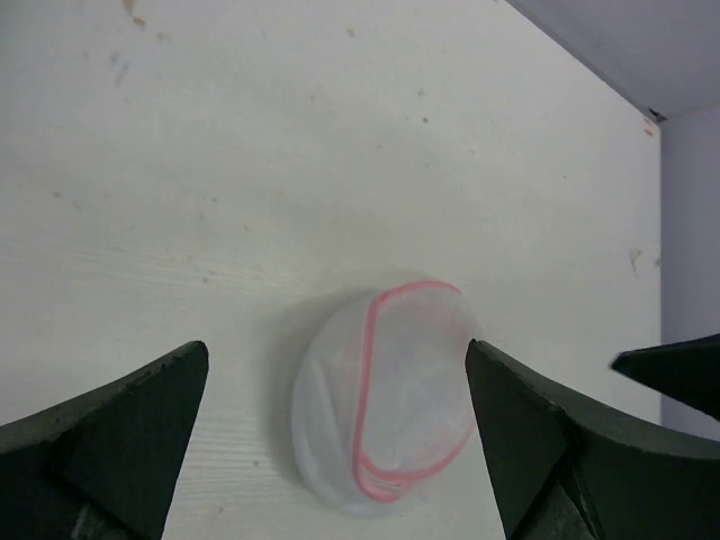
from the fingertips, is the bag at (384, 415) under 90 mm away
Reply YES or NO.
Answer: NO
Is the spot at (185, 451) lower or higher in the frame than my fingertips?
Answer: lower
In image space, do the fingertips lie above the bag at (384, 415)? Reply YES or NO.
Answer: YES
